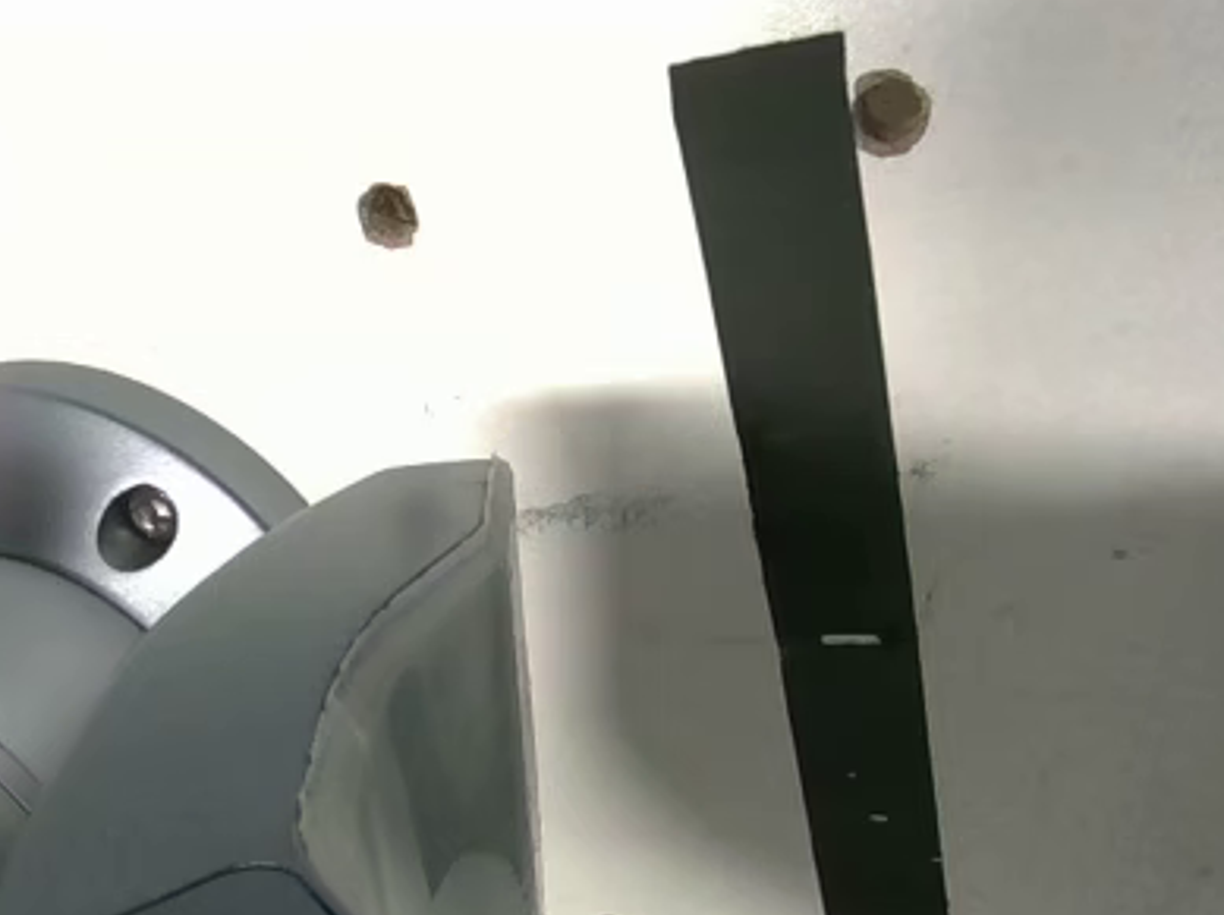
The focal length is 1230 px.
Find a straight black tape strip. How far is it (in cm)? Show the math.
Location: (810, 492)
Edges: (753, 519), (899, 500)
Size in pixels = √((899 - 753)² + (519 - 500)²) = 147 px
Physical size ≈ 2.0 cm
Depth = focal length · physical size / size in pixels = 1230 · 2.0 / 147 = 16.7 cm
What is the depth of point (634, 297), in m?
0.16
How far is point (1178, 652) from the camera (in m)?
0.16
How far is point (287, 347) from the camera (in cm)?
17.9
